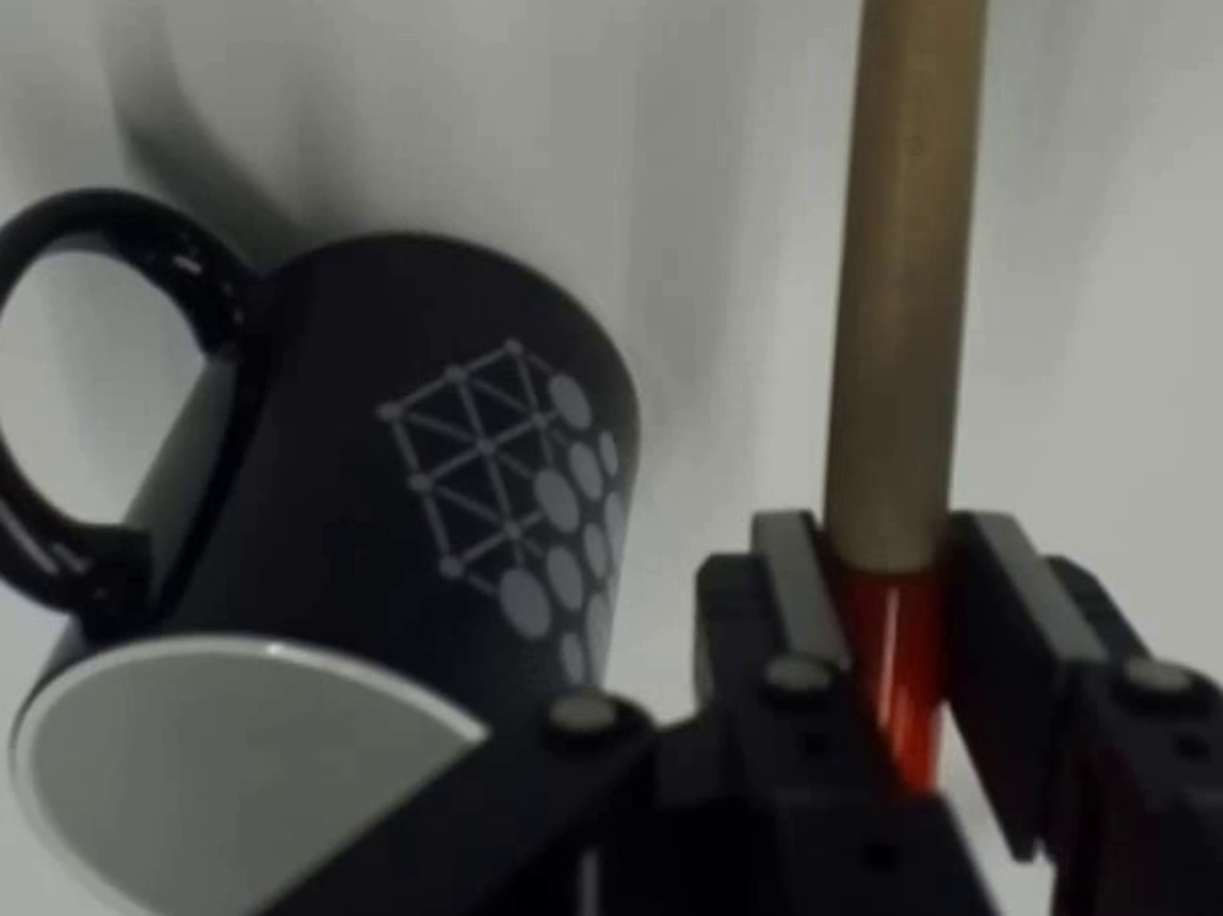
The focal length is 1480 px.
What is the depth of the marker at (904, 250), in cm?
15.4
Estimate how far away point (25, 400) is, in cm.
29.6
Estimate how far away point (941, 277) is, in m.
0.15
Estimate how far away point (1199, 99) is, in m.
0.23
